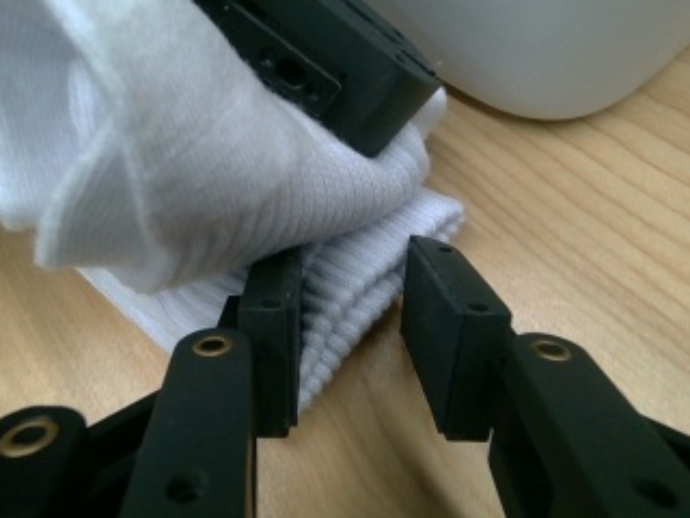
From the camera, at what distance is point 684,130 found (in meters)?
0.135

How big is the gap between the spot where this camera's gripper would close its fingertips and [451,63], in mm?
72

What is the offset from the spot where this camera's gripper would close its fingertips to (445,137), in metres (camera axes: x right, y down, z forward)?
(0.028, -0.042, 0.028)

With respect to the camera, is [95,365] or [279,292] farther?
[95,365]

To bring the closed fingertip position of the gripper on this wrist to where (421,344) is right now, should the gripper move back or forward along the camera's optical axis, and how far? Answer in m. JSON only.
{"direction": "back", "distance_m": 0.027}

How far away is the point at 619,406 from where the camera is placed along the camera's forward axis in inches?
2.27

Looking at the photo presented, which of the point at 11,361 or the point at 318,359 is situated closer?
the point at 318,359

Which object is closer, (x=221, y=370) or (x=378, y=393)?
(x=221, y=370)

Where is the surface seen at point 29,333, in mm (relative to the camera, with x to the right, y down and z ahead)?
(-83, 20, 118)

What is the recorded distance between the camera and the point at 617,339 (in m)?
0.110

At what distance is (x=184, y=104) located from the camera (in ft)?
0.195

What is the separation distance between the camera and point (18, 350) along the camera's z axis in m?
0.116

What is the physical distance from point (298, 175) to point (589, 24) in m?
0.079

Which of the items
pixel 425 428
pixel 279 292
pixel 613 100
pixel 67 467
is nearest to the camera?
pixel 67 467

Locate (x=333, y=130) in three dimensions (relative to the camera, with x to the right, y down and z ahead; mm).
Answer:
(-2, -24, 88)

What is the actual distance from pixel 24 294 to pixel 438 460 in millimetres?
115

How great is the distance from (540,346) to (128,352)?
9.2 centimetres

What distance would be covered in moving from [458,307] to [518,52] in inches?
3.10

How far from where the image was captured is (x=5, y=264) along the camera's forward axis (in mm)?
128

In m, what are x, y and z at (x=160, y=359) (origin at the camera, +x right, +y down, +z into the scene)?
(-0.042, 0.023, 0.103)

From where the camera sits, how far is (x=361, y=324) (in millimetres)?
93

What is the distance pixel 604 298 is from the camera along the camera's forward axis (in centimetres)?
11.4

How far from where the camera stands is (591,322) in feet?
0.366

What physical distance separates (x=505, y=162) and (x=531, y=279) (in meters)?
0.036

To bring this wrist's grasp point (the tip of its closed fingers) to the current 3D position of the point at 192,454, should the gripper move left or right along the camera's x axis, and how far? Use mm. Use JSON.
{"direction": "left", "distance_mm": 18}

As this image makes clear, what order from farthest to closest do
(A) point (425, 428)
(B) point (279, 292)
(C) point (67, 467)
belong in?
(A) point (425, 428) > (B) point (279, 292) > (C) point (67, 467)

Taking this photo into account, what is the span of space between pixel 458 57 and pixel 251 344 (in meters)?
0.103
